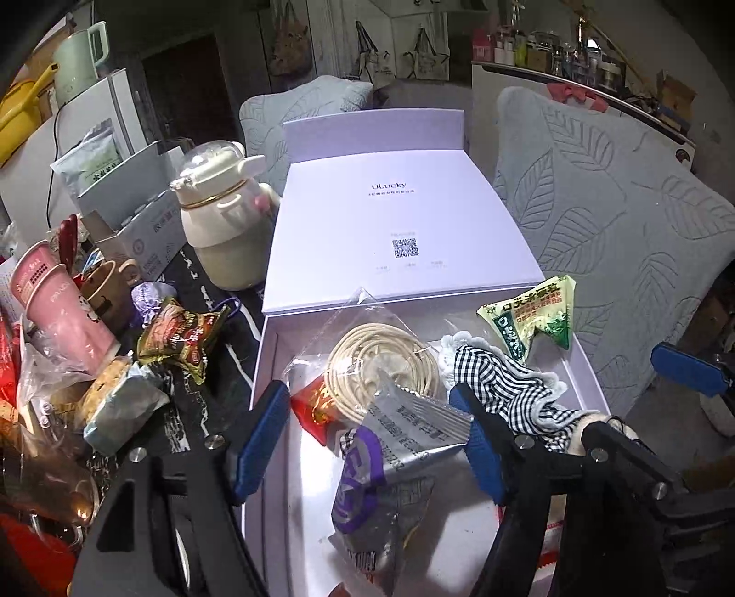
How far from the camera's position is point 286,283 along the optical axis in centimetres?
20.8

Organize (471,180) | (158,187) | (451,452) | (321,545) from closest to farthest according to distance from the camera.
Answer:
(451,452) < (321,545) < (471,180) < (158,187)

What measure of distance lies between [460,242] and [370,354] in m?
0.121

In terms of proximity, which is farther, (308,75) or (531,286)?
(308,75)

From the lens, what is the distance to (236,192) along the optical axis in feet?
0.746

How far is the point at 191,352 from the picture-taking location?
0.709 ft

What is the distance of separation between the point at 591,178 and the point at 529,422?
0.375 metres

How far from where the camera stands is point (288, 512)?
150mm

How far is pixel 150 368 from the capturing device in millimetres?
213

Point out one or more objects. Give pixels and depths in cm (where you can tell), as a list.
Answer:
- silver-purple foil packet (381, 478): 9.0 cm
- cloth (500, 381): 13.9 cm
- white cardboard box (266, 358): 18.2 cm
- cups (64, 312)

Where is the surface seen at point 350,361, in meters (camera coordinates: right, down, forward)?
(-0.010, 0.030, 0.164)

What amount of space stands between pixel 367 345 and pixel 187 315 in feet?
0.661

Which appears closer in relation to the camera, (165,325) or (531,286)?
(531,286)

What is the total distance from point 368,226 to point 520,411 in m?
0.182

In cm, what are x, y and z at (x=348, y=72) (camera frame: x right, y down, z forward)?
(-11.2, -145.7, 126.7)

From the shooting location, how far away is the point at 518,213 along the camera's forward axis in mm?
368

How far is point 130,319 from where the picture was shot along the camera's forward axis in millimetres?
289

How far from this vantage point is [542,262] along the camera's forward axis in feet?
1.187
